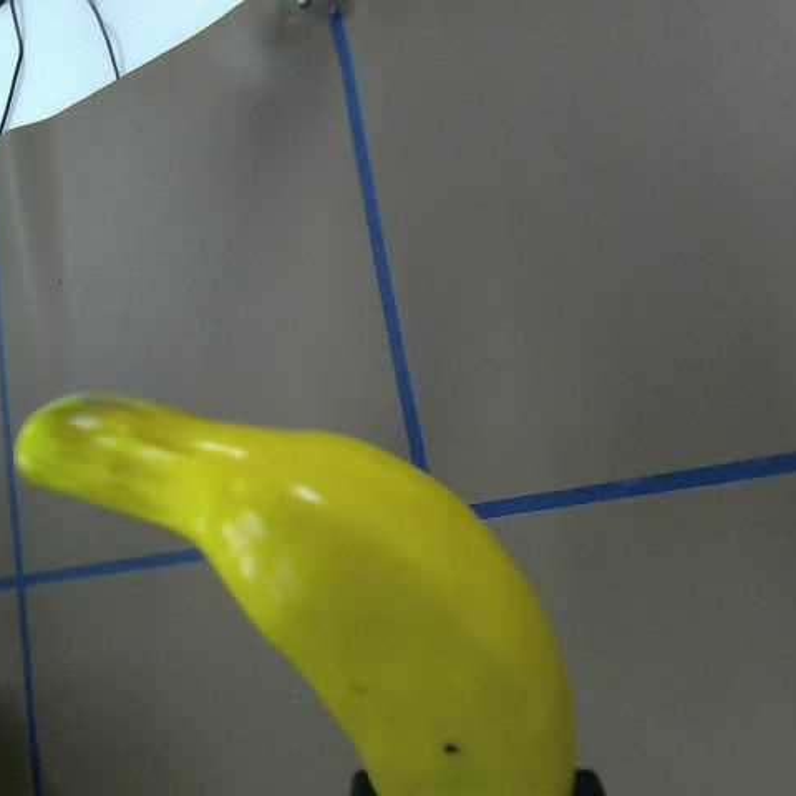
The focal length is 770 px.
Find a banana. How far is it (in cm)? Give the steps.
Position in the image: (362, 567)
Edges: (269, 640), (419, 472)
Span in pixels = sqrt((419 - 269)^2 + (640 - 472)^2) = 225 px
Real span ≈ 3.6 cm
Distance = focal length * real span / span in pixels = 770 * 3.6 / 225 = 12.3 cm
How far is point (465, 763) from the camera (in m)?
0.119
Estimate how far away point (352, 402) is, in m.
0.508
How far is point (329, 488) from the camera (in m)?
0.118
